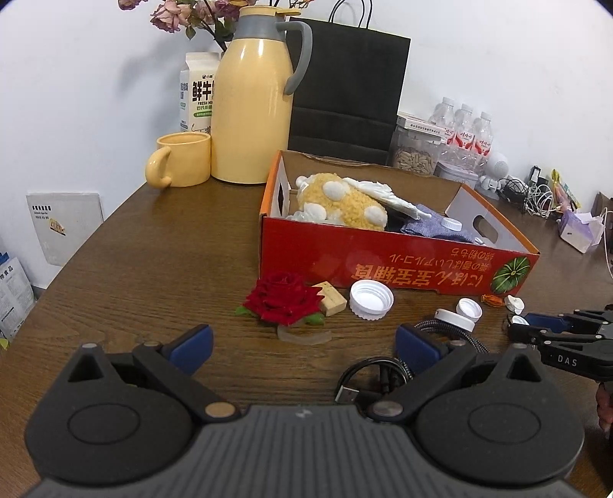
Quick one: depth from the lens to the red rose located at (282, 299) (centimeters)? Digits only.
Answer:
21.7
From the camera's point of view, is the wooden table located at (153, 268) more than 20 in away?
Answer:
No
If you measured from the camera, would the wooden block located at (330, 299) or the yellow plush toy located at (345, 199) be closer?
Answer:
wooden block
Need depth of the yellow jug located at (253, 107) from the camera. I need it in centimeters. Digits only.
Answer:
39.7
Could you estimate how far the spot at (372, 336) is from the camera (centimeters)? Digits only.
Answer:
23.4
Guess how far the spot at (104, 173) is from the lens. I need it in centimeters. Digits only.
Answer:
69.0
